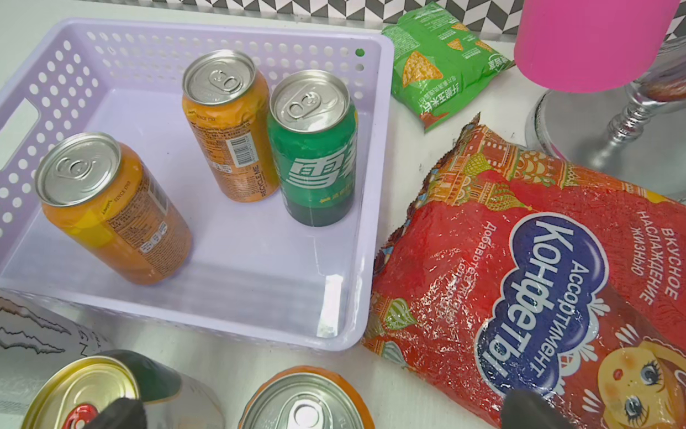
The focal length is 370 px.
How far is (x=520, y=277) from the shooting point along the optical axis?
270 millimetres

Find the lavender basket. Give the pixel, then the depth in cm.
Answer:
[143,36], 33.9 cm

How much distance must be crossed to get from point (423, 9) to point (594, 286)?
0.324m

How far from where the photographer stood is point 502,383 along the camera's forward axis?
9.71 inches

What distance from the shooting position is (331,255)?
31.9 centimetres

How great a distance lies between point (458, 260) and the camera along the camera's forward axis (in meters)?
0.278

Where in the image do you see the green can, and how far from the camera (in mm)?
(316, 169), 259 mm

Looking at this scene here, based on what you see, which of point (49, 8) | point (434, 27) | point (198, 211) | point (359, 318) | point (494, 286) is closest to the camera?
point (359, 318)

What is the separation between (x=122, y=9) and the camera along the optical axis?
478 mm

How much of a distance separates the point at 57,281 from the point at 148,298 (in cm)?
8.6

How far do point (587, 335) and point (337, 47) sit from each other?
0.896 feet

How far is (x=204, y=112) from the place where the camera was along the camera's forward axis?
249 mm

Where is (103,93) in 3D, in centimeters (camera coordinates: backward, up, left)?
(-39.4, 13.0, 27.6)

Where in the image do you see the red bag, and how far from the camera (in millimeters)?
[575,295], 264 millimeters

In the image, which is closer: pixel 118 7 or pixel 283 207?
pixel 283 207

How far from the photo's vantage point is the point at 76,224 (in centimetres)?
21.5

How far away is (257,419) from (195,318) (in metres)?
0.070

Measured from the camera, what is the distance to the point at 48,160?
21.7 cm

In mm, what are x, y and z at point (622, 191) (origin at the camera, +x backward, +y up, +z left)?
(-305, 18, -208)

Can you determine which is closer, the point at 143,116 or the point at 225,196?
the point at 225,196
